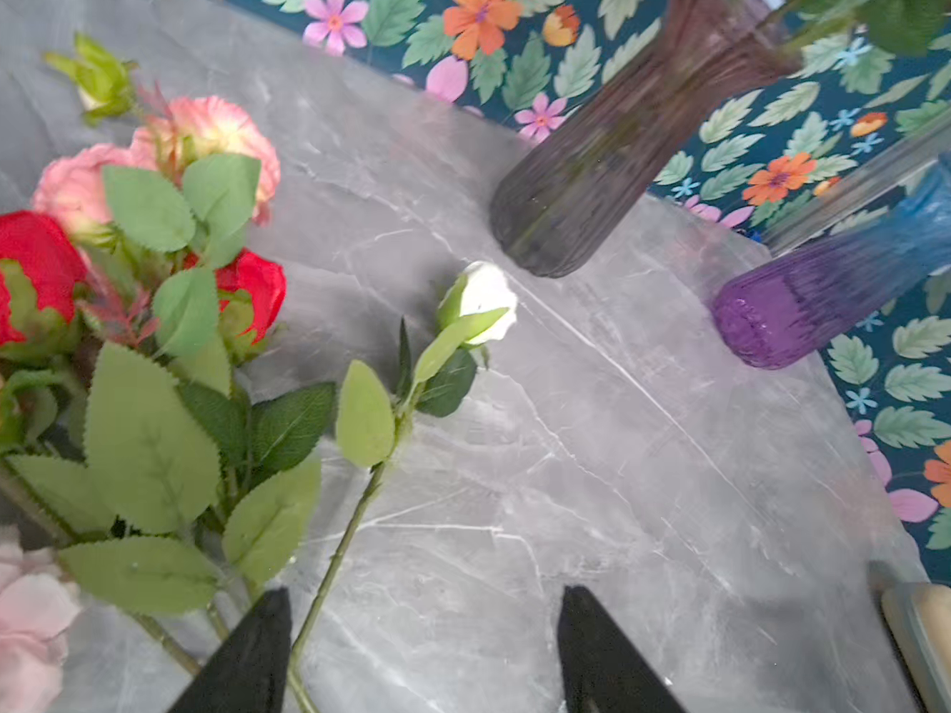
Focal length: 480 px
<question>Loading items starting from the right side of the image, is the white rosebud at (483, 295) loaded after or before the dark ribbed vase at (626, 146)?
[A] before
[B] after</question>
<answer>B</answer>
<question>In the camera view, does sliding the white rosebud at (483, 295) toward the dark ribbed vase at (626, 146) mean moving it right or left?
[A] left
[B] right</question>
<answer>B</answer>
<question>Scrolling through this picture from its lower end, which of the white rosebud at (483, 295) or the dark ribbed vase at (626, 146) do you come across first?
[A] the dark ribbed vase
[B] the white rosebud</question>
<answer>B</answer>
